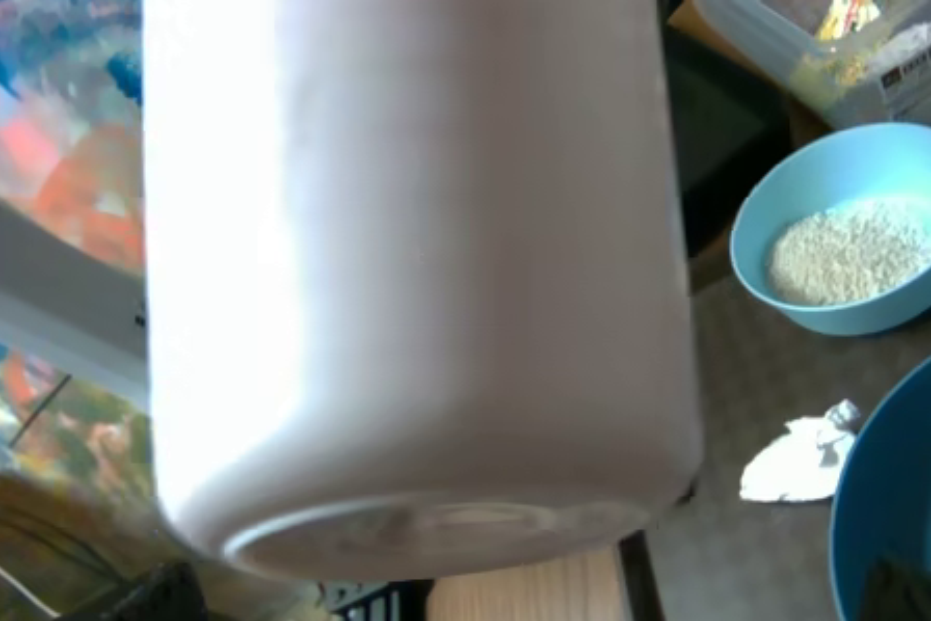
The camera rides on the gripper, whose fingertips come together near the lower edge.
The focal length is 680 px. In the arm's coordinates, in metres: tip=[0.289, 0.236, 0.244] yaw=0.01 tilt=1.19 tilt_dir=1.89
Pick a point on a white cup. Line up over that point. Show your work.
White cup: at (420, 268)
Spot straight below the gripper: below the picture
Gap right in the picture: about 0.027 m
Gap up in the picture: about 0.013 m
Picture right, in the arm's axes = (cos(yaw), sin(yaw)) = (cos(0.01), sin(0.01)) = (1.000, 0.010)
Picture up, in the arm's axes = (-sin(yaw), cos(yaw)) = (-0.010, 1.000)
Move = gap right * picture right + gap up * picture up = 0.027 * (1.000, 0.010) + 0.013 * (-0.010, 1.000) = (0.027, 0.013) m
New position = tip + move = (0.289, 0.236) + (0.027, 0.013) = (0.316, 0.249) m
Length of the move = sqrt(0.027^2 + 0.013^2) = 0.030 m
Lined up already (within 0.02 m)? 0.030 >= 0.02, so no
